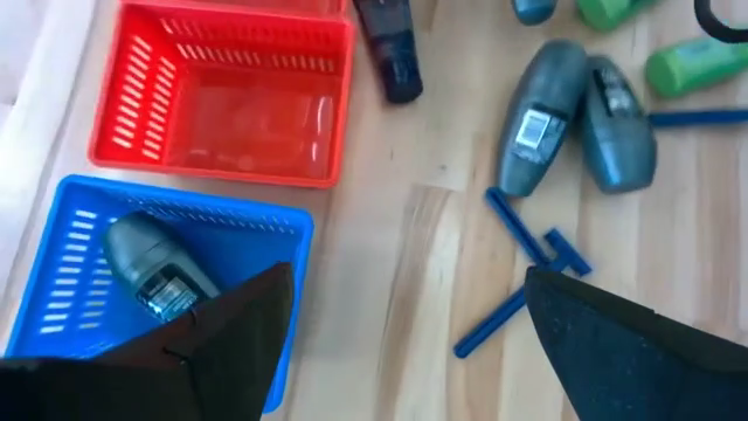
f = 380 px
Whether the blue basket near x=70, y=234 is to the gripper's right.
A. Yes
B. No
B.
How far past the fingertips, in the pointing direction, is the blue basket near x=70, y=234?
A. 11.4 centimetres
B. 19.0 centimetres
A.
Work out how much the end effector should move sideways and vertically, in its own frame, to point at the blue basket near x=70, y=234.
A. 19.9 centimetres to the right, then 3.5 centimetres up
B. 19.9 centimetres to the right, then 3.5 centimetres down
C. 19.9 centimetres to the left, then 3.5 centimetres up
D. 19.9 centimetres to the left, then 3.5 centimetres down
D.
